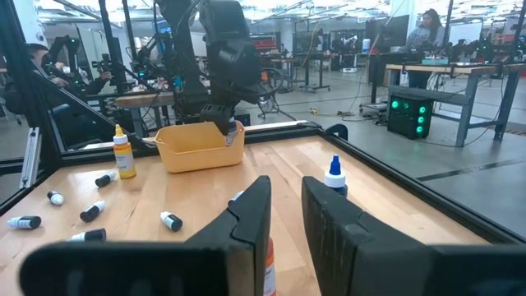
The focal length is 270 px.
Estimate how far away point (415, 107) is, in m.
3.171
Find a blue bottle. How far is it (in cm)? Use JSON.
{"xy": [334, 177], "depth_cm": 34.7}
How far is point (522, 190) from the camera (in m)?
2.045
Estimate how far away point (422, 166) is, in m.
2.535
